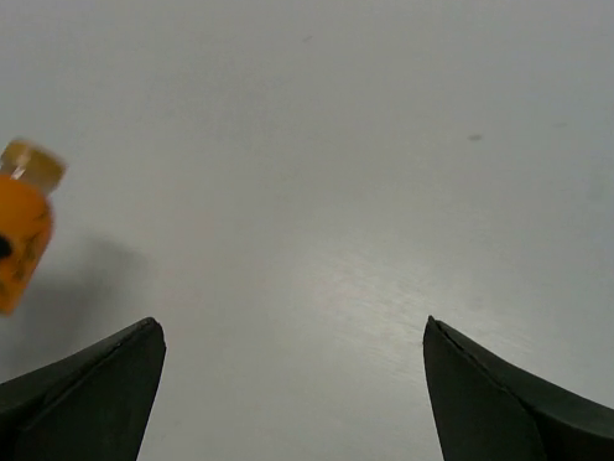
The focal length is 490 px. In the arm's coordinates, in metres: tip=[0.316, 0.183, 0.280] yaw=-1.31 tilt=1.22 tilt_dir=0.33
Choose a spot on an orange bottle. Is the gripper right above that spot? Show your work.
Orange bottle: pixel (6, 201)
Spot straight below the gripper: (365, 400)
Error right in the picture ≈ -0.208 m
Error up in the picture ≈ 0.108 m
Picture right, in the arm's axes = (cos(yaw), sin(yaw)) = (cos(-1.31), sin(-1.31)) = (0.258, -0.966)
Picture up, in the arm's axes = (-sin(yaw), cos(yaw)) = (0.966, 0.258)
Move = error right · picture right + error up · picture up = -0.208 · (0.258, -0.966) + 0.108 · (0.966, 0.258) = (0.051, 0.229) m
Goal = tip + move = (0.316, 0.183) + (0.051, 0.229) = (0.367, 0.412) m
Distance to move = √(0.051² + 0.229²) = 0.235 m
Lined up (within 0.02 m)? 0.235 ≥ 0.02, so no
